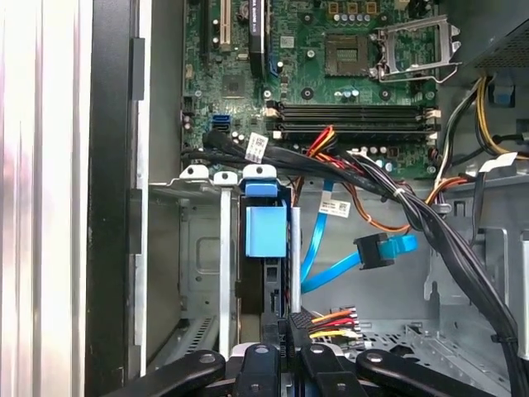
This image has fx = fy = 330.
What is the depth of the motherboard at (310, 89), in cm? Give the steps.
Physical size ≈ 24.3 cm
Edges: (184, 89), (436, 89)
Size in the image = 436 - 184 = 252 px
Depth = focal length · physical size / size in the image = 330 · 24.3 / 252 = 31.8 cm
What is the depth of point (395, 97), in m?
0.32
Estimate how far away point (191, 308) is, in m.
0.32
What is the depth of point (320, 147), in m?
0.25
